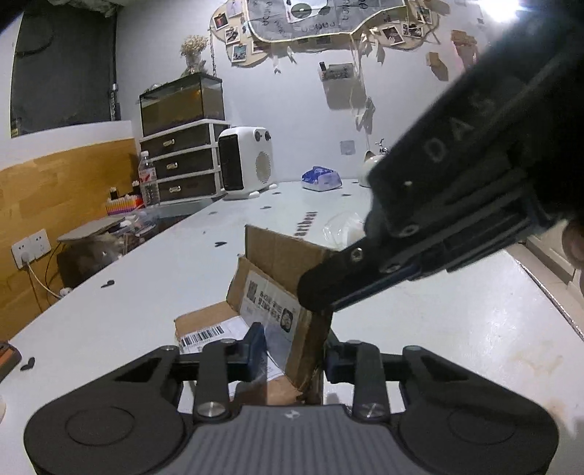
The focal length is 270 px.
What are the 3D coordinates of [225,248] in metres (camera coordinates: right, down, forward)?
(-0.111, -0.031, 0.453)

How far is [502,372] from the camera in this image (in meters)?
0.151

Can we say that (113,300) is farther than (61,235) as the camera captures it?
No

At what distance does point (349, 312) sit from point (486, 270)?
0.206 metres

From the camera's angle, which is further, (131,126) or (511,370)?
(131,126)

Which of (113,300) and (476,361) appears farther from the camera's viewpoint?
(113,300)

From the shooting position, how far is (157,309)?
291mm

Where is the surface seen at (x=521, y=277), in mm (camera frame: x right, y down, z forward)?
(297, 14, 258)

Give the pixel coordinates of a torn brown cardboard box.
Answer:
[281,289]

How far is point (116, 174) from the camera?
103.1cm

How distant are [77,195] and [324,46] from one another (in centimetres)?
114.6

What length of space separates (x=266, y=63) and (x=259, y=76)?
66 mm

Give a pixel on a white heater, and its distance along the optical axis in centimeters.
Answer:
(246, 162), 78.8 centimeters

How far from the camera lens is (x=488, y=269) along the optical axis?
290 millimetres

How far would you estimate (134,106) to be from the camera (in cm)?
101.9

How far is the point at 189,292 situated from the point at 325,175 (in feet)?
2.039

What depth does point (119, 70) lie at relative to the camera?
3.091 feet

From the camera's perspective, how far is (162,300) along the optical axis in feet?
1.016

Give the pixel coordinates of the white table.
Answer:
(146,292)

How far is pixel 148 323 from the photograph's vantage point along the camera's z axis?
266 millimetres
